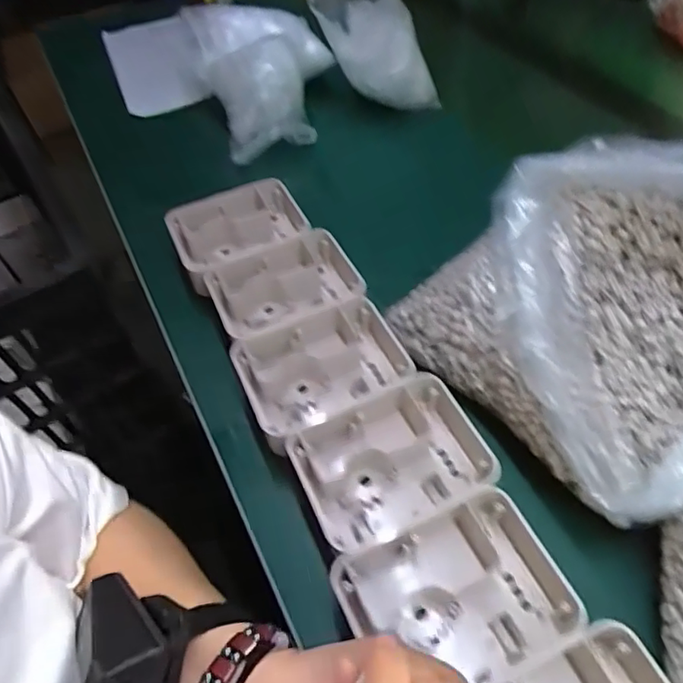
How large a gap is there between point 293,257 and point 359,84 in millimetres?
268

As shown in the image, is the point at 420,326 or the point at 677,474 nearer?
the point at 677,474

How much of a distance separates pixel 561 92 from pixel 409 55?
0.308 meters

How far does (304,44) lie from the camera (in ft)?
2.164

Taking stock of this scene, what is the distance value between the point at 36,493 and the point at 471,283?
321mm

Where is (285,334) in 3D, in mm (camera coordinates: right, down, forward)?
(-47, -6, 468)

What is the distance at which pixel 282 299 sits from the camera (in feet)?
1.711

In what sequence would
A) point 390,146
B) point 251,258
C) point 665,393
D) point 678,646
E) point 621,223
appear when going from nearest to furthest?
point 678,646 < point 665,393 < point 621,223 < point 251,258 < point 390,146

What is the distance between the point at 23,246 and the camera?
0.927m

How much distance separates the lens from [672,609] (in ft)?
1.076

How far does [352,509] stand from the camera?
1.304 ft

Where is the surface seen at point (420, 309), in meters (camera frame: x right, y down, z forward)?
(0.066, -0.027, 0.460)

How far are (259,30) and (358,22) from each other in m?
0.121

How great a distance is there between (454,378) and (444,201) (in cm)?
54.6

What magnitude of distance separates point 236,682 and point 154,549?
0.462 feet

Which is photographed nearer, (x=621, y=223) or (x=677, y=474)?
(x=677, y=474)

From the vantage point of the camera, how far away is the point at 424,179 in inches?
34.27

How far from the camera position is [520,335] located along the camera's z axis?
36.9 centimetres

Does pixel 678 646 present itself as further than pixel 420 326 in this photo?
No

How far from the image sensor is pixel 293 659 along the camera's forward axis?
0.815 feet

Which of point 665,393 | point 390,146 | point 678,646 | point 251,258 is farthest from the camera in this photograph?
point 390,146

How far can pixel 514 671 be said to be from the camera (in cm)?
31.0

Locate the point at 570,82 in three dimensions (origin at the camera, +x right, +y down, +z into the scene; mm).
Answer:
(329, -373, 795)
